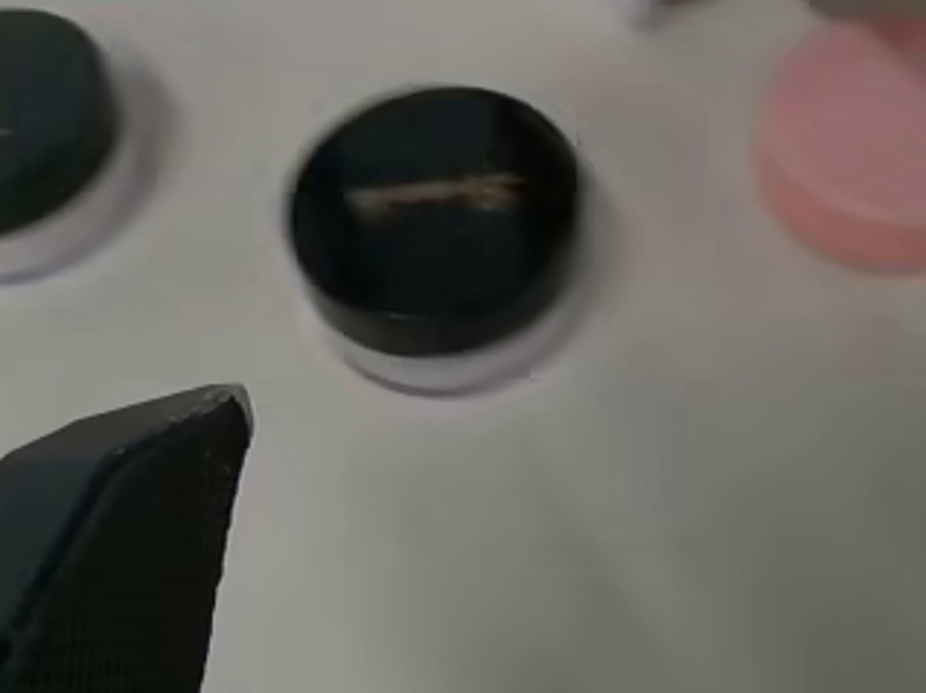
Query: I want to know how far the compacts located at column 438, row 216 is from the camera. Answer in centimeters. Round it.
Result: 20 cm.
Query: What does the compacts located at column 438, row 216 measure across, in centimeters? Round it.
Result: 5 cm.
